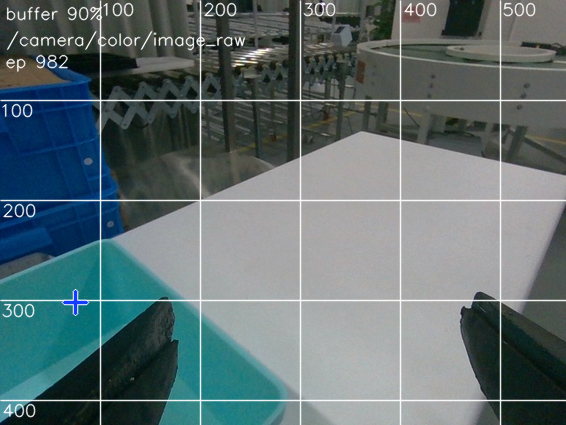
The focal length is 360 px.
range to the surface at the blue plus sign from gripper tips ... 32.9 centimeters.
